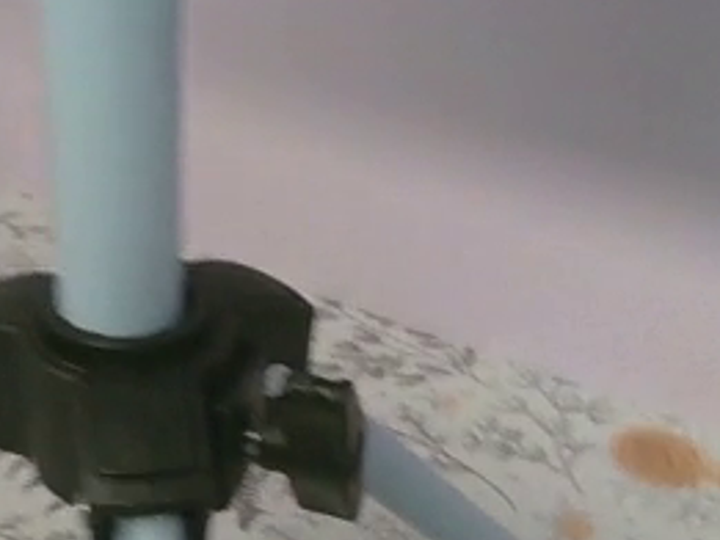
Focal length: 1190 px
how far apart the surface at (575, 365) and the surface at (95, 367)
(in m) About 0.459 meters apart.
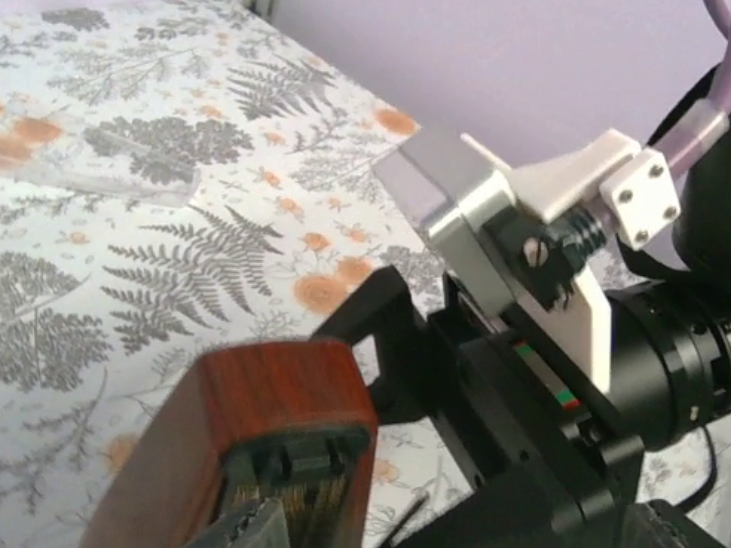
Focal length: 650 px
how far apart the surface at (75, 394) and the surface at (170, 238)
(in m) About 0.139 meters apart.
